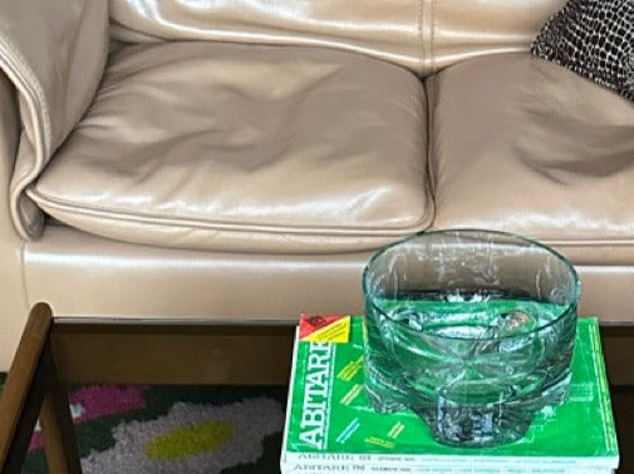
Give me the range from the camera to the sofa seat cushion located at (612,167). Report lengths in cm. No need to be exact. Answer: ~264 cm
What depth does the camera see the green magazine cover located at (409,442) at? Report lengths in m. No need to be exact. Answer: ~2.01 m
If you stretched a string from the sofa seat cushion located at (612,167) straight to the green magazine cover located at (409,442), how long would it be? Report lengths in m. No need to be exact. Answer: ~0.77 m
